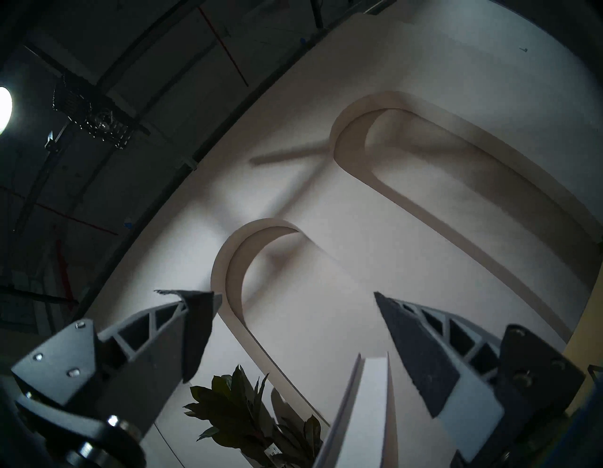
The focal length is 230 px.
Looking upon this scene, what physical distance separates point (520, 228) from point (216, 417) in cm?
205.3

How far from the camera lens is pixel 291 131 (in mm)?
1763

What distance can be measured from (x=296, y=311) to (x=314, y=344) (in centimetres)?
24.1

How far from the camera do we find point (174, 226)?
187.1 centimetres

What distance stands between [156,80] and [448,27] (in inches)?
141.53

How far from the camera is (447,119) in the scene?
146.6 cm

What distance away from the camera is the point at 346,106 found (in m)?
1.673

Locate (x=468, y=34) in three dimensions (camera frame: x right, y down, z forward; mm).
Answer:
(1745, -2049, 1755)

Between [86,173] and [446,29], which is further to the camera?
[86,173]

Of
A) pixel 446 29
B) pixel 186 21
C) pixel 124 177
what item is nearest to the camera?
pixel 446 29

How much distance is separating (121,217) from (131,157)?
3.337 feet

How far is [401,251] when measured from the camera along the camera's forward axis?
4.164 ft

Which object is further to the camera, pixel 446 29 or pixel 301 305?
pixel 446 29

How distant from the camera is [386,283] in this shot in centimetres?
124.8

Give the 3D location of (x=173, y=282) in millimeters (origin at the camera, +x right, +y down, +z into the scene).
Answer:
(-971, 375, 1708)

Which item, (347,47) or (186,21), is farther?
(186,21)

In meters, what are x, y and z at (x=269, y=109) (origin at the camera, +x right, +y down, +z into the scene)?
(-0.253, -1.071, 1.918)

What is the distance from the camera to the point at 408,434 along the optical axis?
111.9 cm

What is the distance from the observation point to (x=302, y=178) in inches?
63.28

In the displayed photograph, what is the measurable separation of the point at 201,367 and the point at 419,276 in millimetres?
1482

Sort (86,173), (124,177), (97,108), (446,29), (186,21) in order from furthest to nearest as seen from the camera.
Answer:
(124,177) > (86,173) > (186,21) > (446,29) > (97,108)

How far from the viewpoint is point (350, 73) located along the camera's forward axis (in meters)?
1.766

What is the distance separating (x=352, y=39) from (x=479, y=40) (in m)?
1.328
